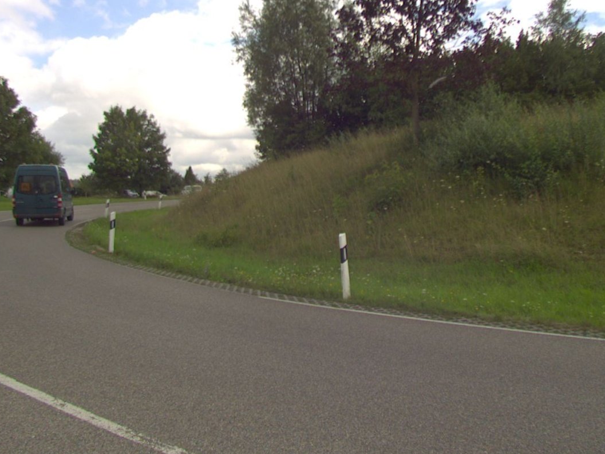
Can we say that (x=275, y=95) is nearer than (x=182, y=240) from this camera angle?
No

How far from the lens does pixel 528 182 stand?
44.3ft

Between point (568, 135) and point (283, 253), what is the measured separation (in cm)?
754

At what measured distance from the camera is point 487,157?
1489 cm

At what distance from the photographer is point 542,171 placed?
13.6m

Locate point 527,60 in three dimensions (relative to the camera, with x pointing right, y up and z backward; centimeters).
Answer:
(976, 701, -2464)

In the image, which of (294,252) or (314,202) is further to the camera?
(314,202)

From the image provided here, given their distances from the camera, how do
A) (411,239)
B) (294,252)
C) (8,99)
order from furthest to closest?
1. (8,99)
2. (294,252)
3. (411,239)

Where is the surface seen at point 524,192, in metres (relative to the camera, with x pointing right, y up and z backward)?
(5.17, 0.79, -13.45)

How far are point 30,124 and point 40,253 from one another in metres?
40.1

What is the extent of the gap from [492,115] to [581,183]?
483 cm

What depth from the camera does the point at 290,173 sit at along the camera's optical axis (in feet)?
66.3

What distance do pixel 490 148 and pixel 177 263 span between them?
28.0 ft

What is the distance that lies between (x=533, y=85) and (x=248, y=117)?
1343 cm

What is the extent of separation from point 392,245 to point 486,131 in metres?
4.30

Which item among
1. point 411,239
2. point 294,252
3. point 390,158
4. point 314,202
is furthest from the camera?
point 390,158

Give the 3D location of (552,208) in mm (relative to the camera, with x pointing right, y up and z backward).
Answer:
(5548, 420, -12856)

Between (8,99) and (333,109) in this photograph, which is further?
(8,99)

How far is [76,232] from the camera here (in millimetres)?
23070

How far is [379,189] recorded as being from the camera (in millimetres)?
15276

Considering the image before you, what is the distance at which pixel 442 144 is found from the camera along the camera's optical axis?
1601cm

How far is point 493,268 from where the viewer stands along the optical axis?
11547 millimetres

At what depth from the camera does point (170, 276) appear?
11748 mm
